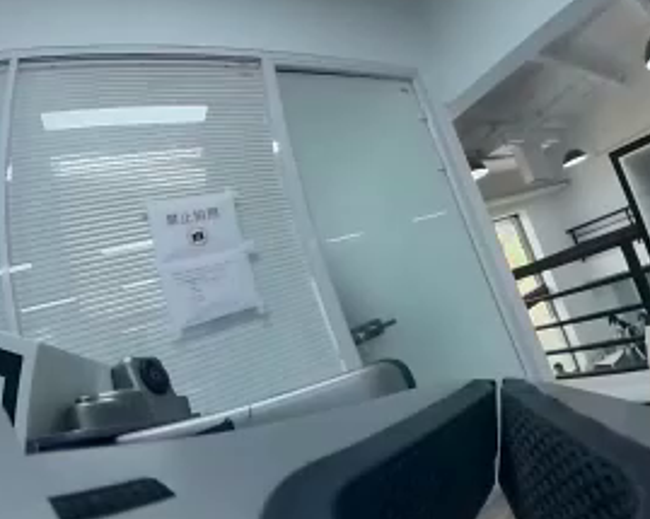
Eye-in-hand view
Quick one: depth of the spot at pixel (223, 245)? 1.53 metres
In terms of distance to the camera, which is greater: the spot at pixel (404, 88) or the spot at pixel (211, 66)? the spot at pixel (404, 88)
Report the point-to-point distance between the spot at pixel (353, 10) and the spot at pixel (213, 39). 0.94 metres
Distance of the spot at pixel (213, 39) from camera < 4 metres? yes
